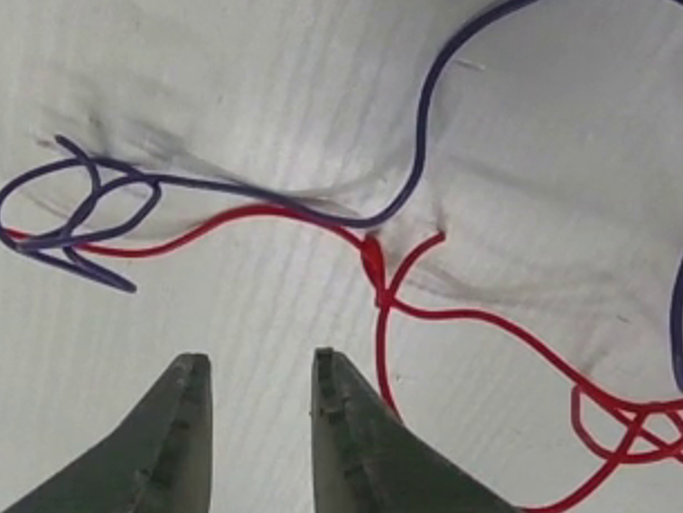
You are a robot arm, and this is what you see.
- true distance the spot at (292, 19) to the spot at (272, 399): 11.3 centimeters
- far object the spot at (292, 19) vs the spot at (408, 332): the spot at (408, 332)
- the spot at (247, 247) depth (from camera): 21.6 centimeters
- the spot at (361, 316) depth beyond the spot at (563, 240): 3.0 centimeters
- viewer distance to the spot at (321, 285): 21.8 centimeters
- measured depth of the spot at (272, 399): 25.2 centimeters
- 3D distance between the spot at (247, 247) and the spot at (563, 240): 6.9 centimeters
